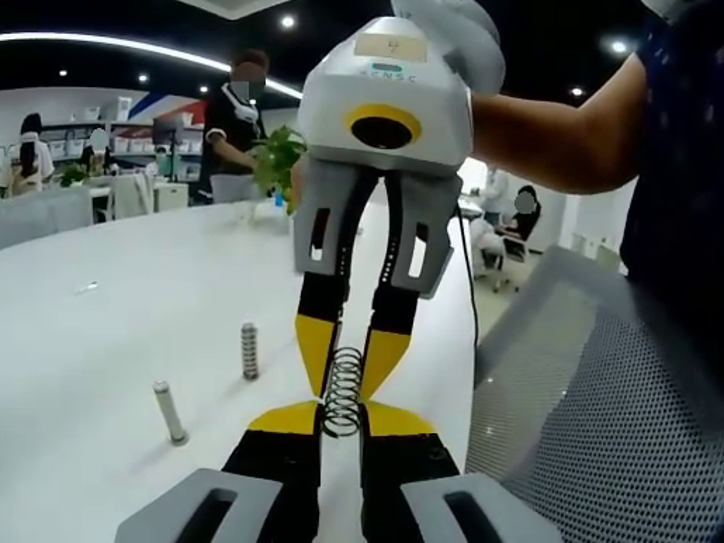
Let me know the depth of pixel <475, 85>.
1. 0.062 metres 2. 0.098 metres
2. 0.098 metres

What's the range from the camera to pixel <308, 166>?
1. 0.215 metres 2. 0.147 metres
2. 0.147 metres

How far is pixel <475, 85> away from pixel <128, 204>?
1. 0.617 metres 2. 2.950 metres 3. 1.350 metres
2. 2.950 metres

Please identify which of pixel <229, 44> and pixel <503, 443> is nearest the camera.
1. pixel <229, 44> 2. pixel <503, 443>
2. pixel <503, 443>

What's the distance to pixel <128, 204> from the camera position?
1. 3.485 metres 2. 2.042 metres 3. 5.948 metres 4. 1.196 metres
2. 2.042 metres

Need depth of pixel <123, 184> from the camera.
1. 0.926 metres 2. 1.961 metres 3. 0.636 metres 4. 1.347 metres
2. 1.961 metres

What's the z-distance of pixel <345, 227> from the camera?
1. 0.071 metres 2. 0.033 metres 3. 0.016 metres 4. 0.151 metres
4. 0.151 metres

